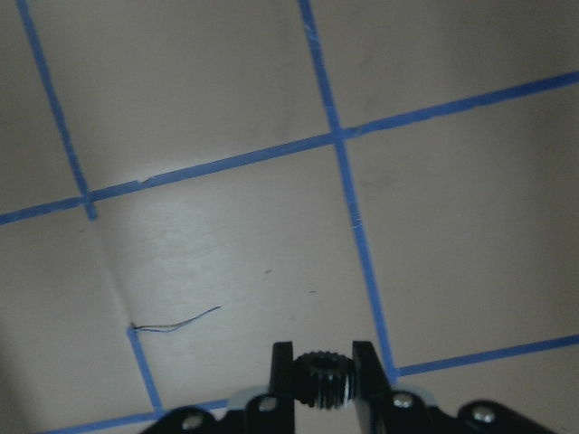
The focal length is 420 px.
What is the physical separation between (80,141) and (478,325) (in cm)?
41.9

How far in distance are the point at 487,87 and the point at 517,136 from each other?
5.1 cm

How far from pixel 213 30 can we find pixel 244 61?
37 mm

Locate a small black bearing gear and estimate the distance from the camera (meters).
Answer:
[319,372], 0.132 meters

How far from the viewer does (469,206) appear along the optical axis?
385 millimetres

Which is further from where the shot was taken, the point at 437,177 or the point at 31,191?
the point at 31,191

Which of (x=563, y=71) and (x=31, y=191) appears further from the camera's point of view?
(x=31, y=191)

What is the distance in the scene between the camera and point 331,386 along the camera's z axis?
13.1cm

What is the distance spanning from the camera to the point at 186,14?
1.196ft

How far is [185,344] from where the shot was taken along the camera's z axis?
1.417 feet

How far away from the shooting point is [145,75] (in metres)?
0.378

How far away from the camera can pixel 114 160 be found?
39.6cm

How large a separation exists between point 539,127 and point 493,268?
13.4cm

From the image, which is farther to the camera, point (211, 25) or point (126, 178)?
point (126, 178)

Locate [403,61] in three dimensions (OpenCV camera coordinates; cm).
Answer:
(9.7, -13.4, 36.2)

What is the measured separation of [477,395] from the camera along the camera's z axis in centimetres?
42.4

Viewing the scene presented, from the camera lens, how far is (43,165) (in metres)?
0.401

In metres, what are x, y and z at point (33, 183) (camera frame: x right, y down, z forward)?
(-0.250, -0.032, 0.406)
